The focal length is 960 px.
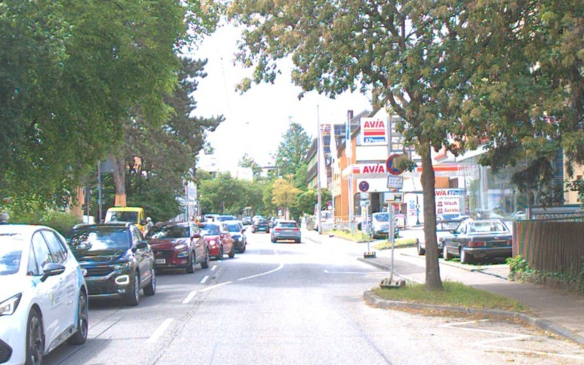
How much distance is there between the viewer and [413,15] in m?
16.3

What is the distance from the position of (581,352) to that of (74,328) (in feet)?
20.1

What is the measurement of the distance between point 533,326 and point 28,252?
7.43 metres

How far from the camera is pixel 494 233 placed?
96.7ft

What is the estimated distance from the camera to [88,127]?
34.7 meters

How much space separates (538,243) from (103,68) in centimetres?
1897

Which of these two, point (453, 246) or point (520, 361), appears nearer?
point (520, 361)

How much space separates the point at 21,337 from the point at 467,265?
2036 cm

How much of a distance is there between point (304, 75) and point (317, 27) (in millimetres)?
1163

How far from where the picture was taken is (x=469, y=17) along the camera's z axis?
1753 cm

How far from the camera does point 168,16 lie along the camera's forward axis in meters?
31.0

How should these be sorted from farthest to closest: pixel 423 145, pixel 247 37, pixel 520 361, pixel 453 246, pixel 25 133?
pixel 453 246 → pixel 25 133 → pixel 247 37 → pixel 423 145 → pixel 520 361

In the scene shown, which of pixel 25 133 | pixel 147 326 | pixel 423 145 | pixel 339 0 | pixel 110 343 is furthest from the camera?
pixel 25 133

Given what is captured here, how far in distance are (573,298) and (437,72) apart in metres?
4.52

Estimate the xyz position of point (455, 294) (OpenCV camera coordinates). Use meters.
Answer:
(2.94, 1.92, 17.23)

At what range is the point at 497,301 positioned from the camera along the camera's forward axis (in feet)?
54.0

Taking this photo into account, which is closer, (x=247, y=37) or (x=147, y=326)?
(x=147, y=326)

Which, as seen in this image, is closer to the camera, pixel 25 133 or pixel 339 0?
pixel 339 0

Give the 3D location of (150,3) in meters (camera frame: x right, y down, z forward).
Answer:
(-4.06, -4.88, 27.62)

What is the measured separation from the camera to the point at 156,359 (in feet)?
33.7

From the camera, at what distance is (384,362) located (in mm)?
10238

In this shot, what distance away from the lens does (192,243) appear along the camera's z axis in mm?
29542

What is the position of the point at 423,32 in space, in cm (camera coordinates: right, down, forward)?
(241, -262, 1769)
